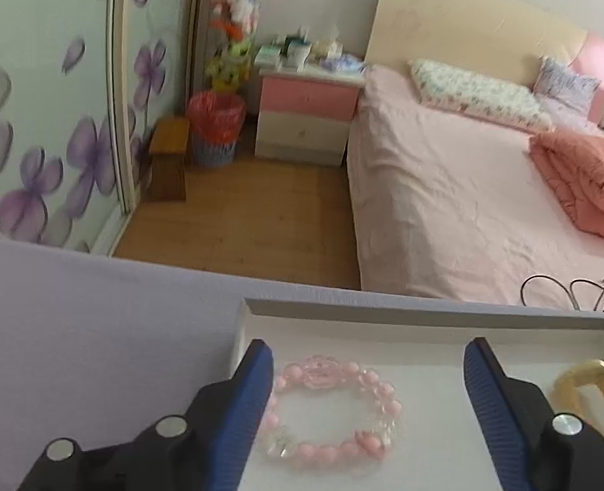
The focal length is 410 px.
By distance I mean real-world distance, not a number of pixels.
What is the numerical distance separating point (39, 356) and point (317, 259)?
1.229 m

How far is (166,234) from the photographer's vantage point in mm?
1446

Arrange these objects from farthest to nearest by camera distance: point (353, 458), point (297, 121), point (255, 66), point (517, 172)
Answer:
point (297, 121) > point (255, 66) > point (517, 172) > point (353, 458)

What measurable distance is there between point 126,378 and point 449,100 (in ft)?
5.340

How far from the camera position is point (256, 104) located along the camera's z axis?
1896mm

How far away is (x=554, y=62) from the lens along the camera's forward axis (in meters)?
1.639

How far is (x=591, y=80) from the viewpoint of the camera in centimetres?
169.0

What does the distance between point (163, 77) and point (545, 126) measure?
1709 millimetres

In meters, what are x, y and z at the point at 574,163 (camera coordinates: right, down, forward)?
(0.900, -0.282, 1.107)

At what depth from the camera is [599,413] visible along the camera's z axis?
23.5 cm

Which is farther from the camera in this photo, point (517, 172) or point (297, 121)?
point (297, 121)

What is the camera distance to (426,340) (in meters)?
0.275

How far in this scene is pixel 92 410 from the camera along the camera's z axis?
213 millimetres

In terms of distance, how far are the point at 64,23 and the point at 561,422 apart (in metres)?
1.160

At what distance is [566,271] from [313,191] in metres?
1.122

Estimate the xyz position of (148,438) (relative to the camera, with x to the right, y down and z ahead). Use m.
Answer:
(-0.033, 0.038, 0.071)

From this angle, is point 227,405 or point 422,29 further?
point 422,29

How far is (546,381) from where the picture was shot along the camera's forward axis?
0.258 m

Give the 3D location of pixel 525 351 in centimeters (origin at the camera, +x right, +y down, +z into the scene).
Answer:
(17.6, 8.6, 27.9)

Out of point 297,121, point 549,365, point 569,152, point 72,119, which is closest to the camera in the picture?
point 549,365

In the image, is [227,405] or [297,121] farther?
[297,121]

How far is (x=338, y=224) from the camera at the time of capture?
1603 millimetres

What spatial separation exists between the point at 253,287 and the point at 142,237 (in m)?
1.243
